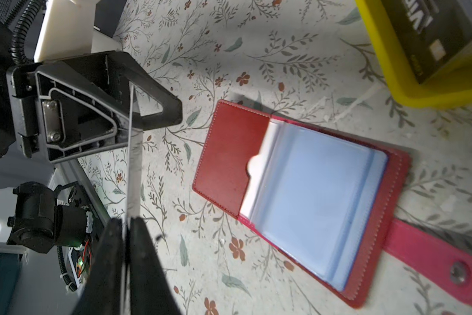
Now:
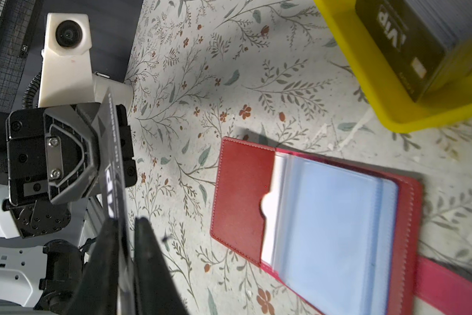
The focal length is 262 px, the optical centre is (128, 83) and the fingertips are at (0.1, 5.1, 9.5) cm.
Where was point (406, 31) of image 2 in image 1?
[434, 13]
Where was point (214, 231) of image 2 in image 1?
[195, 185]
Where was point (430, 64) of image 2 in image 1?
[453, 47]
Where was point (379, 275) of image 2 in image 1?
[354, 231]
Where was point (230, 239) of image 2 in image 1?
[211, 193]
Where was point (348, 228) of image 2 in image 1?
[332, 190]
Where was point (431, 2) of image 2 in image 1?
out of view
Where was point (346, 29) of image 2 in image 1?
[371, 6]
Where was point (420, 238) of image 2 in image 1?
[397, 203]
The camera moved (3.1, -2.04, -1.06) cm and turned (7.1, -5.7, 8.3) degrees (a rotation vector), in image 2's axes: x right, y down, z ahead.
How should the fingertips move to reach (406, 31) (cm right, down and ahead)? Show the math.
Same point in image 1: (434, 13)
Lens distortion: small
Corrected for the turn = (434, 13) rotated by (-7.1, 5.7, -8.3) degrees = (477, -9)
Parallax in x = 477 - 406 = 71 px
Pixels from centre = 477 - 128 = 349 px
Depth = (focal length × move right - pixels from centre × move ahead) / parallax = (262 × 3.1 - 349 × (-1.06)) / 71 = (812.2 - (-369.94)) / 71 = 1182.14 / 71 = 16.6 cm
Right of the camera ≈ 17.7 cm
Down from the camera ≈ -3.1 cm
Offset = (right, down, depth) - fingertips = (17.7, -3.1, 16.6) - (0.1, 5.1, 9.5) = (17.6, -8.2, 7.1) cm
Would the fingertips close on that exact spot? no
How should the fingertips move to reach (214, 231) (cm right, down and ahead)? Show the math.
Same point in image 1: (195, 185)
Lens distortion: small
Corrected for the turn = (195, 185) rotated by (-7.1, 5.7, -8.3) degrees = (246, 215)
Parallax in x = 246 - 214 = 32 px
Pixels from centre = 246 - 128 = 118 px
Depth = (focal length × move right - pixels from centre × move ahead) / parallax = (262 × 3.1 - 118 × (-1.06)) / 32 = (812.2 - (-125.08)) / 32 = 937.28 / 32 = 29.3 cm
Right of the camera ≈ 9.6 cm
Down from the camera ≈ 15.5 cm
Offset = (right, down, depth) - fingertips = (9.6, 15.5, 29.3) - (0.1, 5.1, 9.5) = (9.5, 10.4, 19.8) cm
Would the fingertips close on that exact spot? no
